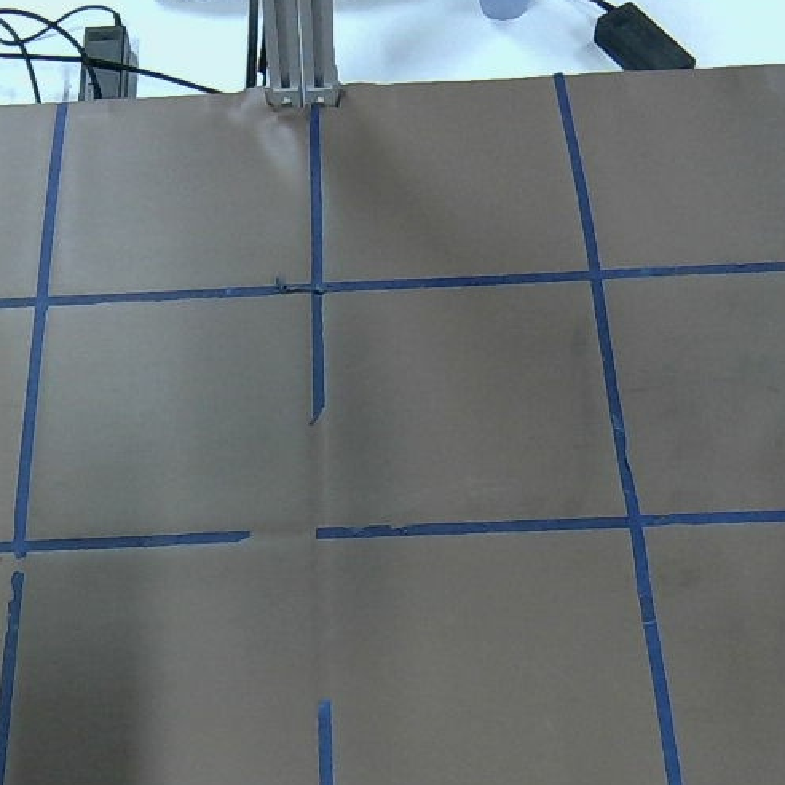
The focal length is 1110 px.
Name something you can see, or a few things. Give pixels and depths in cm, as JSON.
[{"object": "aluminium frame post", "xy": [300, 21], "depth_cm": 97.7}, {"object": "black power adapter", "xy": [626, 34], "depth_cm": 116.4}]
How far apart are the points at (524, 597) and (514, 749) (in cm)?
12.0
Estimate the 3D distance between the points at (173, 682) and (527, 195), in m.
0.543
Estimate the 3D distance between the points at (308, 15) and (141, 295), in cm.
28.2
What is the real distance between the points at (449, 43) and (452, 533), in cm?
63.0
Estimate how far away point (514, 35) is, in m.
1.201
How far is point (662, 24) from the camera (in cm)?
119.0
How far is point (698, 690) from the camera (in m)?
0.817
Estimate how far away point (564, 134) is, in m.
1.037
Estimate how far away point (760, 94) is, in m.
1.043
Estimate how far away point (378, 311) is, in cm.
96.8
